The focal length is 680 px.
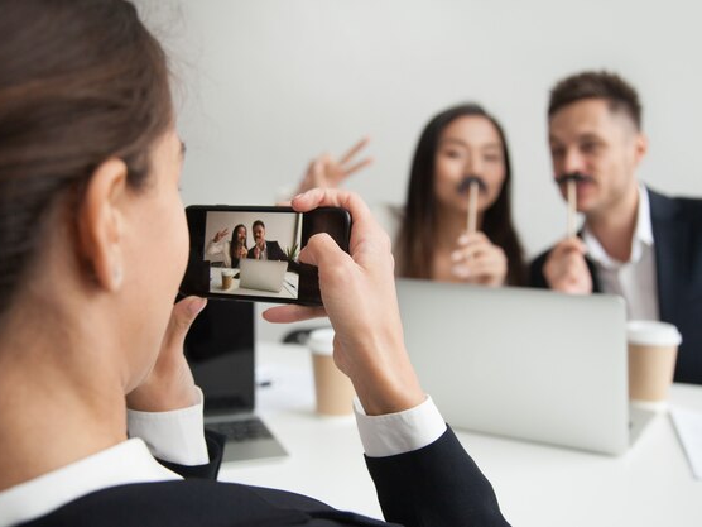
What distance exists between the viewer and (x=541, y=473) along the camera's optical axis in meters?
0.90

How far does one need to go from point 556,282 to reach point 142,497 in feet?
5.65

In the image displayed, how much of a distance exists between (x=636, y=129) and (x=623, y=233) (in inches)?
13.6

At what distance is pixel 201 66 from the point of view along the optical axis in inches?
113

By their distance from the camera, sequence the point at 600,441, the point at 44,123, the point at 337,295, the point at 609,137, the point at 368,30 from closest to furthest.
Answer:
the point at 44,123
the point at 337,295
the point at 600,441
the point at 609,137
the point at 368,30

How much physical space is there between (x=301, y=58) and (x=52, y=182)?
2513mm

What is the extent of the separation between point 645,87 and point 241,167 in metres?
1.61

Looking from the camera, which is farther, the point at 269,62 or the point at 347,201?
the point at 269,62

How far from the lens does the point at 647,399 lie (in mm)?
1187

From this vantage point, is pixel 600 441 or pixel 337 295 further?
pixel 600 441

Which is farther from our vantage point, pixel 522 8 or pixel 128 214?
pixel 522 8

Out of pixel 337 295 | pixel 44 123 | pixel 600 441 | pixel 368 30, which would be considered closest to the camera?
pixel 44 123

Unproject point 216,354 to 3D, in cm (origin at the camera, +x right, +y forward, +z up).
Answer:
(-22, 112, -15)

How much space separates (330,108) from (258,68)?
40 centimetres

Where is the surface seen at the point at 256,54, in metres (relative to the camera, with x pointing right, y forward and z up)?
(-0.40, 2.87, 0.88)

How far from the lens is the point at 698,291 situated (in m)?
1.94

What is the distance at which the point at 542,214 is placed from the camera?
93.1 inches

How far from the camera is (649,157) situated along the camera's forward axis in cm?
221

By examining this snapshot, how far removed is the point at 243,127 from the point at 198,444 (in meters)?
2.36

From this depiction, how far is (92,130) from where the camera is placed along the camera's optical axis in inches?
16.0

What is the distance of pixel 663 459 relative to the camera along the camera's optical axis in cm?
95

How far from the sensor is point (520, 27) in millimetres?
2355

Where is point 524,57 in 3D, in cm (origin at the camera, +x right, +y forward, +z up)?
(60, 236, 72)
